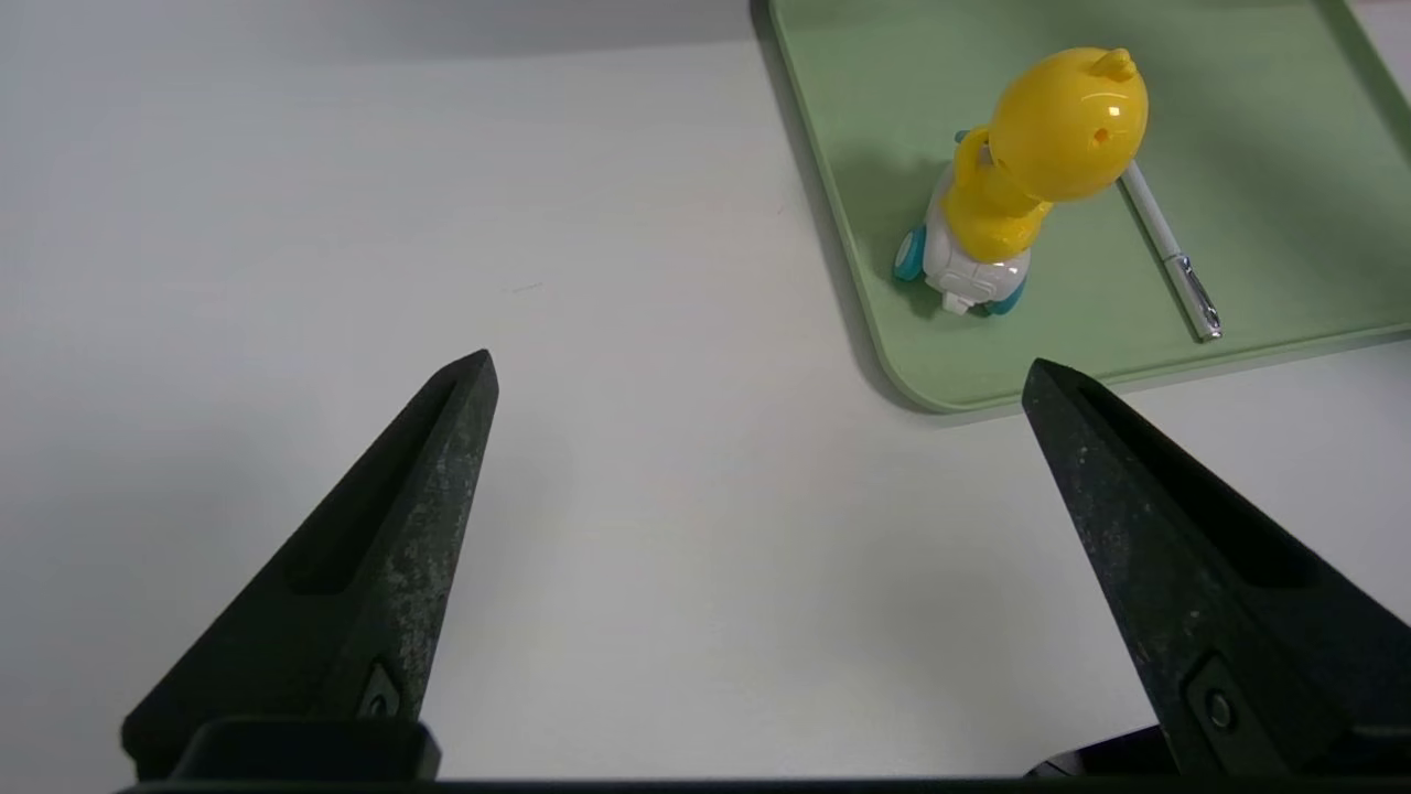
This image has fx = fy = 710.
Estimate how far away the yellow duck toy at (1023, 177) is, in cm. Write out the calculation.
Physical span ≈ 11.2 cm
Edge pixels: (934, 288), (1127, 51)
Apparent span = √((1127 - 934)² + (288 - 51)²) = 306 px
Distance = focal length × physical span / apparent span = 710 × 11.2 / 306 = 26.0 cm
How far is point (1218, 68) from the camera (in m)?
0.422
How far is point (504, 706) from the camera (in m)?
0.259
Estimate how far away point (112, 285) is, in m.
0.288
